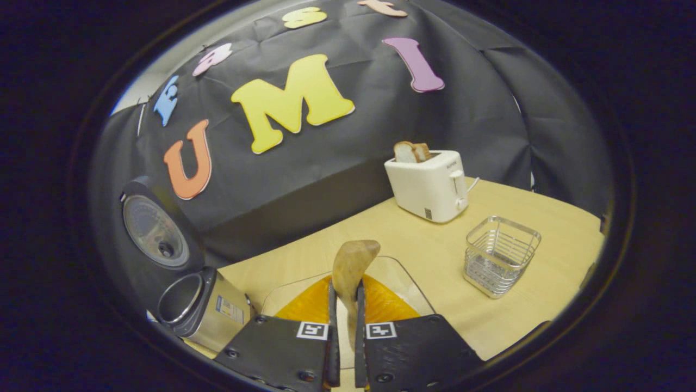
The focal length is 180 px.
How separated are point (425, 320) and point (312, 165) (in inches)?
21.16

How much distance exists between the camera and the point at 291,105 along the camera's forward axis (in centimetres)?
45.1

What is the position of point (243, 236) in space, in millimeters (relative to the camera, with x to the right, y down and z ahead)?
(-397, 103, 619)

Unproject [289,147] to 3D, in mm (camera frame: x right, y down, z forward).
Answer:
(-172, -230, 508)

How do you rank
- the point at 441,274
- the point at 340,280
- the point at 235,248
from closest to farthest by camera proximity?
the point at 340,280 < the point at 441,274 < the point at 235,248

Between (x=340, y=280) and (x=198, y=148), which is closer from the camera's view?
(x=340, y=280)

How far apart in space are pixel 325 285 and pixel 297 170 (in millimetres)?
484

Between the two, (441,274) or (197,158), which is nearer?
(441,274)

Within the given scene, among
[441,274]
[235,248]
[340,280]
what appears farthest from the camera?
[235,248]

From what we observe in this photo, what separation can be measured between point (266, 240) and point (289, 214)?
16.6cm

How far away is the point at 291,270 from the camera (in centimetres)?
43.8

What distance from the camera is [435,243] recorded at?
337mm

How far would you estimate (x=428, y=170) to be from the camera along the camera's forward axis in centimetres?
34.9

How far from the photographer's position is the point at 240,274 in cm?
50.6

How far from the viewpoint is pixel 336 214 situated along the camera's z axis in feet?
2.010

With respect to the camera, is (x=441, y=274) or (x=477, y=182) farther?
(x=477, y=182)

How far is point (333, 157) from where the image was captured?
52.7 cm

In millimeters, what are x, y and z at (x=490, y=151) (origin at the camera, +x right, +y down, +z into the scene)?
(576, -275, 486)

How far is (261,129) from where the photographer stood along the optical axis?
0.479 m

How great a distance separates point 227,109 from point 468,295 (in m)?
0.877

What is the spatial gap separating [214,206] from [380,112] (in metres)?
0.702

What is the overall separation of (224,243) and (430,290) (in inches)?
29.82

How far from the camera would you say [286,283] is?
389 mm
